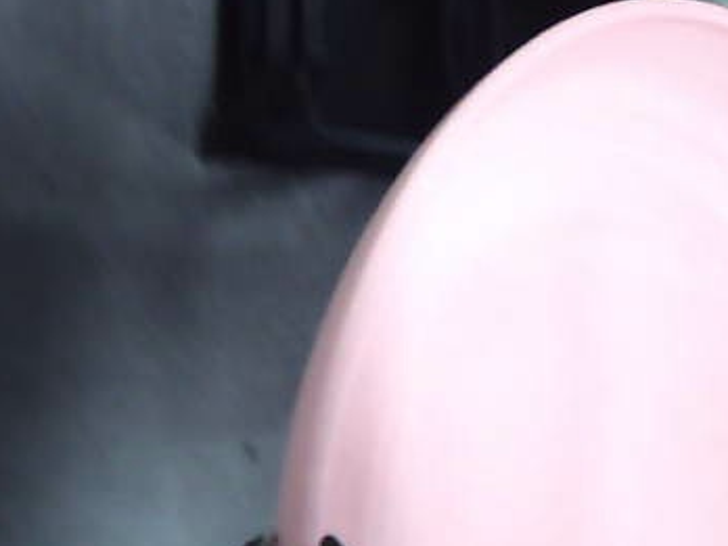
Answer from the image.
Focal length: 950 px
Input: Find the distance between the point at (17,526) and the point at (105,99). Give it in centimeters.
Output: 16 centimeters
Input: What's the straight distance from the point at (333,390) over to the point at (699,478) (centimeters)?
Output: 11 centimeters
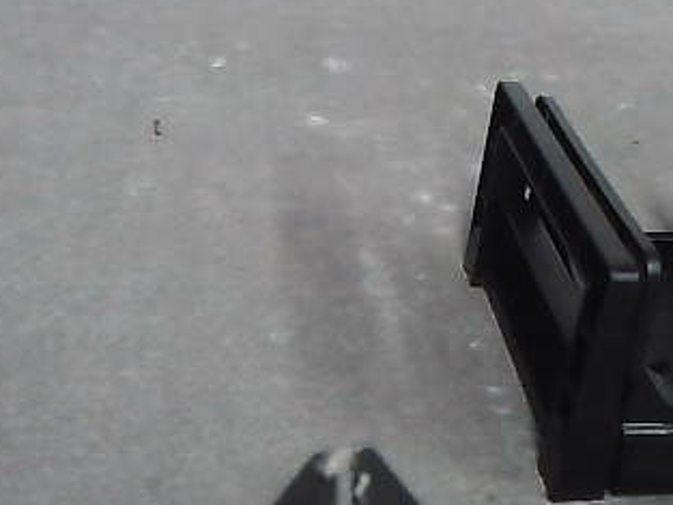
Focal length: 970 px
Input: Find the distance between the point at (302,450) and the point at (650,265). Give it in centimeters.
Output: 11 centimeters
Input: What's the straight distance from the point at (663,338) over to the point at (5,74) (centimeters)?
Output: 35 centimeters
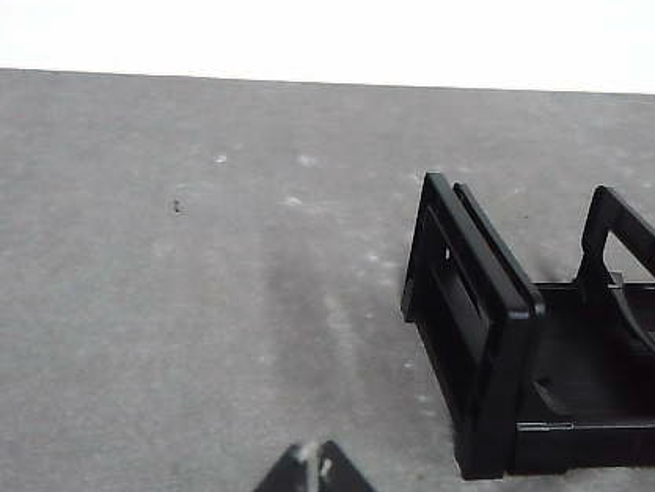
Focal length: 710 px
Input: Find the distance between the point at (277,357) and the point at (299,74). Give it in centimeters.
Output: 45 centimeters
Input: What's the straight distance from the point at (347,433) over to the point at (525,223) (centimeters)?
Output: 24 centimeters
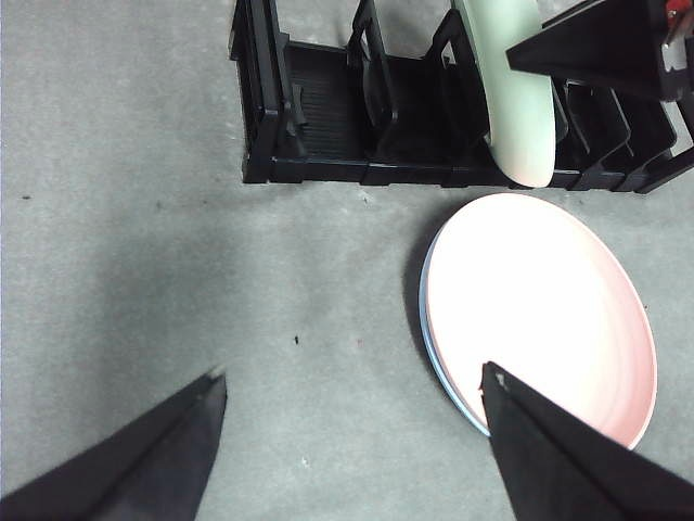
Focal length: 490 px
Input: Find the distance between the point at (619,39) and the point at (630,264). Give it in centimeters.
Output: 26 centimeters
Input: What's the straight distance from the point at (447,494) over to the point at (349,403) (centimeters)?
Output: 9 centimeters
